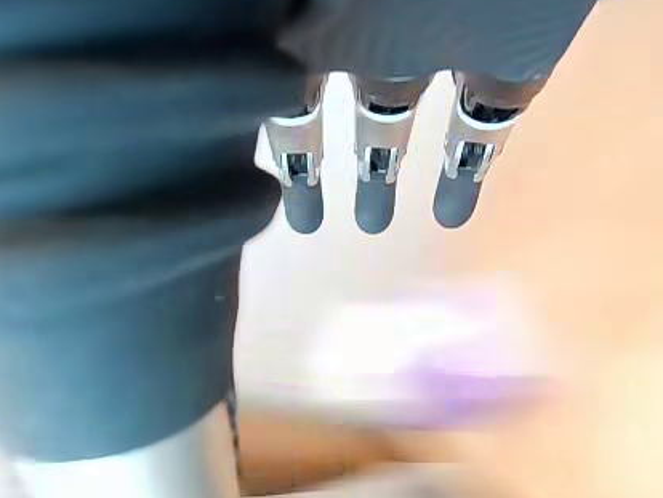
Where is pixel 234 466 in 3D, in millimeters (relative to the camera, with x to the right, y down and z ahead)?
(-15, 34, 72)

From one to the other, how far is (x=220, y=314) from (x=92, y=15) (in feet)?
0.113

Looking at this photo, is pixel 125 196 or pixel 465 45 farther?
pixel 465 45

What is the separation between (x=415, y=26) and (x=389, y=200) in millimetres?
104

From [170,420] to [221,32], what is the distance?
45 mm

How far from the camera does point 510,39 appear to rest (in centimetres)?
8.1

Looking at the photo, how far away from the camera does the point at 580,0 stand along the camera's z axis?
76mm

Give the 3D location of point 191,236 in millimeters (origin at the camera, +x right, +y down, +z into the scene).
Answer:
(-15, -1, 53)

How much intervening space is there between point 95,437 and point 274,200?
37 mm

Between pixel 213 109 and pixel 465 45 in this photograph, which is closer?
pixel 213 109

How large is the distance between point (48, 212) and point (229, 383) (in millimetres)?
34

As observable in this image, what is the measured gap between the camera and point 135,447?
0.191 feet

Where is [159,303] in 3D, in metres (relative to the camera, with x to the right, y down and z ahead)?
(-0.020, 0.006, 0.054)

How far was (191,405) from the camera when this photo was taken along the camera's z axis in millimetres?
61

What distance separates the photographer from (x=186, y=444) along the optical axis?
0.061m

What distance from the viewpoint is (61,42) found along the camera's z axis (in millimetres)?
44

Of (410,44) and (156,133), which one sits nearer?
(156,133)

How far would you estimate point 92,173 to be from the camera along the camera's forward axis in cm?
4.7

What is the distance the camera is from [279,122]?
0.131 meters

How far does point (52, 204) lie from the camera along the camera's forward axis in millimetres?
47

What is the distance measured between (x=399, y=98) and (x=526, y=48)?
0.045 metres
